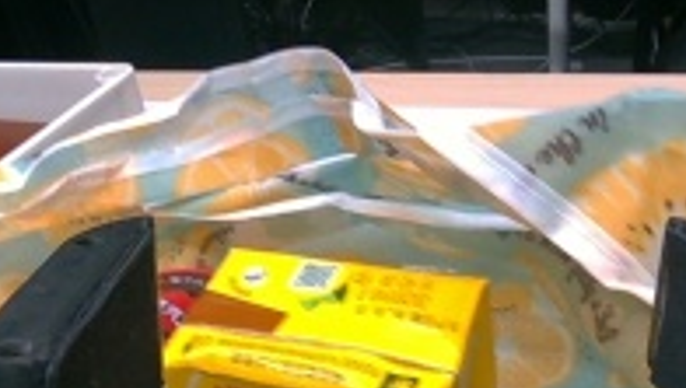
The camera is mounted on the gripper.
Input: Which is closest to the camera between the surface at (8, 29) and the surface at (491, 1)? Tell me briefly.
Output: Looks like the surface at (8, 29).
